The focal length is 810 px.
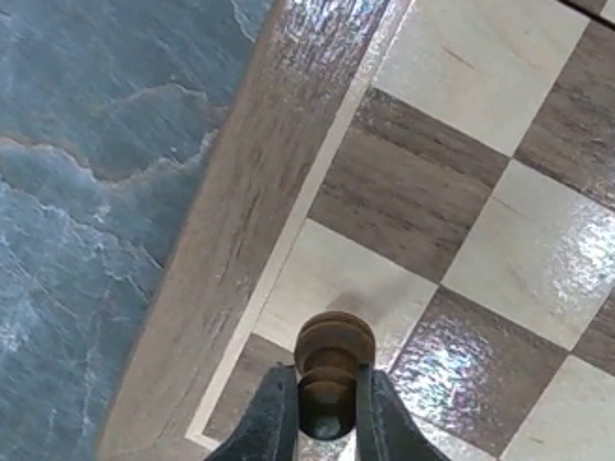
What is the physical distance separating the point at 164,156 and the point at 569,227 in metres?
0.096

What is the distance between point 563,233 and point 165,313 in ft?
0.285

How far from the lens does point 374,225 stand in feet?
0.541

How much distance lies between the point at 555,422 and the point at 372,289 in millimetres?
49

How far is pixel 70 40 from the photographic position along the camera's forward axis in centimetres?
19.4

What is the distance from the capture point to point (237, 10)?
0.184m

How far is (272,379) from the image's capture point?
0.136 m

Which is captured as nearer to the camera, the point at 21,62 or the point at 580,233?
the point at 580,233

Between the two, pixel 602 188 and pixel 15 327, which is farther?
pixel 15 327

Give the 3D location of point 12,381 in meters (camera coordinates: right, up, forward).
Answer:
(-0.081, -0.042, 0.224)

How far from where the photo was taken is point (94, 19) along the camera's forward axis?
19.2cm

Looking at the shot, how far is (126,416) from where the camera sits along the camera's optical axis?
7.49 inches

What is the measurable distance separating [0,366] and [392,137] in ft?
0.434

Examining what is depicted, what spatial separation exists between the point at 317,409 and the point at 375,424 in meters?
0.030

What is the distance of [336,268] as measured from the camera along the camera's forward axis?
0.555 ft

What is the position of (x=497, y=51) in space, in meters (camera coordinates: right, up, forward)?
(0.035, 0.033, 0.151)

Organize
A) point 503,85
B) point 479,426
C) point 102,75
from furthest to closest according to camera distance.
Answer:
point 102,75 → point 479,426 → point 503,85

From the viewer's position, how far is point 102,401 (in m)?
0.220

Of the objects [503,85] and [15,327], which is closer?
[503,85]

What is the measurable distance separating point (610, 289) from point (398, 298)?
4.3cm

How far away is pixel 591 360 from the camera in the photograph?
0.536ft

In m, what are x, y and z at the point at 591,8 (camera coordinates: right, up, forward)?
(0.051, 0.040, 0.145)

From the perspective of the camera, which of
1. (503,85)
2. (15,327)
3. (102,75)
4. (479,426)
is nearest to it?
(503,85)
